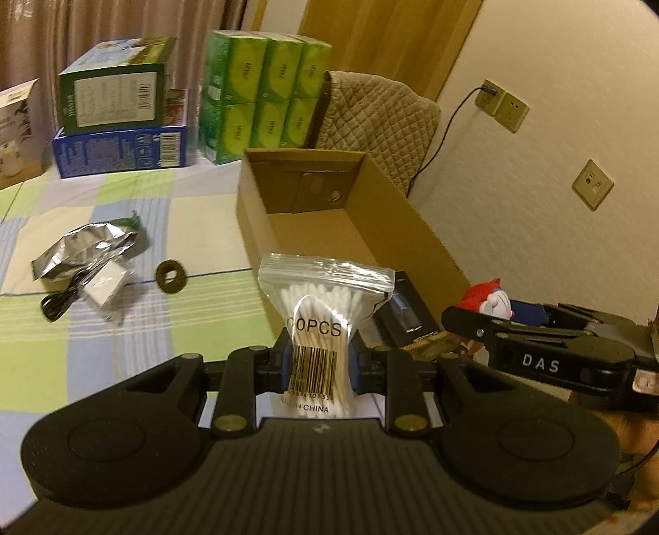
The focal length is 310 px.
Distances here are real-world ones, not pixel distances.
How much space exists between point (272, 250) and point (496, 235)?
0.694 meters

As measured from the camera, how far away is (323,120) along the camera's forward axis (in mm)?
711

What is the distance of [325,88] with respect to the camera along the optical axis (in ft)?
2.174

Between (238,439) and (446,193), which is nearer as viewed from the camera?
(238,439)

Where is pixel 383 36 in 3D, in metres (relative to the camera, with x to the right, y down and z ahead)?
(0.159, -0.581, 0.630)

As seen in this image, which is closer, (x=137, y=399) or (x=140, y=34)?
(x=137, y=399)

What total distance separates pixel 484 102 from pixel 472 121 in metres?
0.074

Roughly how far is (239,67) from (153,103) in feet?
0.530

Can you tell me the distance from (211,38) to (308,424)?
60.0 cm

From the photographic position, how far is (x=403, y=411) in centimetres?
6.5

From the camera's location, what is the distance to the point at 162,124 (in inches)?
18.29

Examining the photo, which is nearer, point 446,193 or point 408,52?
point 408,52

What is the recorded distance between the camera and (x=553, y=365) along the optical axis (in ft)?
0.418

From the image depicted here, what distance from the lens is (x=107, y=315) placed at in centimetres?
31.8

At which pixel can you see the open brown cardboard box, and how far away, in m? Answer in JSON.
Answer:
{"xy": [412, 231], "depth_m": 0.426}

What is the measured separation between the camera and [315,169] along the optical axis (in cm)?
48.1

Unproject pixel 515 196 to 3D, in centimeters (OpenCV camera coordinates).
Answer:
(50.9, -17.0, 68.2)

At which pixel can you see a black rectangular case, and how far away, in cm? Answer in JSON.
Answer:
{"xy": [402, 311], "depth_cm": 39.7}

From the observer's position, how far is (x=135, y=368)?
292 mm
